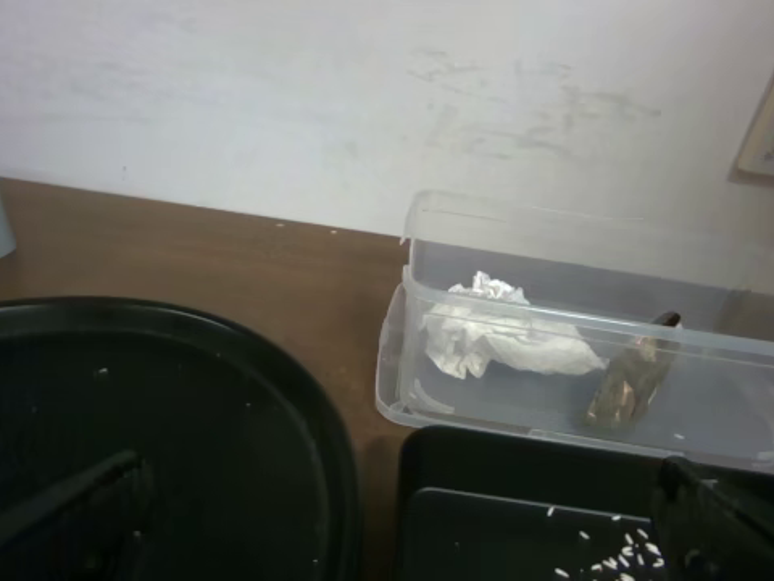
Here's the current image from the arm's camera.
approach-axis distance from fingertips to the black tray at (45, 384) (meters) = 0.21
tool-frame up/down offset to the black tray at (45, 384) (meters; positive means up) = -0.13
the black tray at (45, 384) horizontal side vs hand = left
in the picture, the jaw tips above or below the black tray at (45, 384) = below
